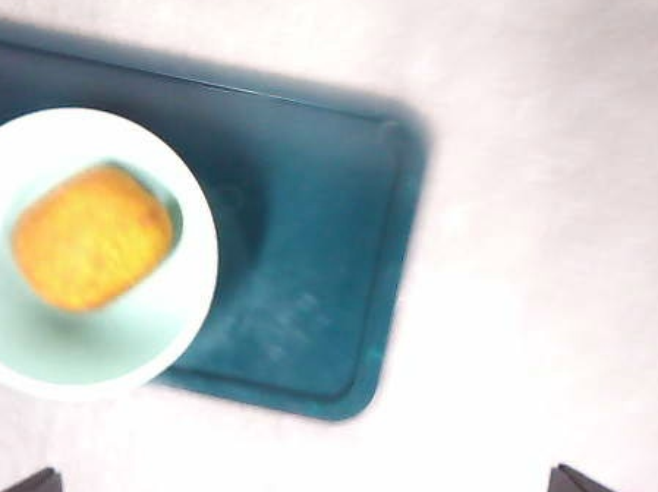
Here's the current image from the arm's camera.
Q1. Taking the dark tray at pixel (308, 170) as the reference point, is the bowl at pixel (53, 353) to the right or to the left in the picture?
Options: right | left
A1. left

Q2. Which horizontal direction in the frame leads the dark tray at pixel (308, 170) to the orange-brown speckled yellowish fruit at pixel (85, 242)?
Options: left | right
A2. left

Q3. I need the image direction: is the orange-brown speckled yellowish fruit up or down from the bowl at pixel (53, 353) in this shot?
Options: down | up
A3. up

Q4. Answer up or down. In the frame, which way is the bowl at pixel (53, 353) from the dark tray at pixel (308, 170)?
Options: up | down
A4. down

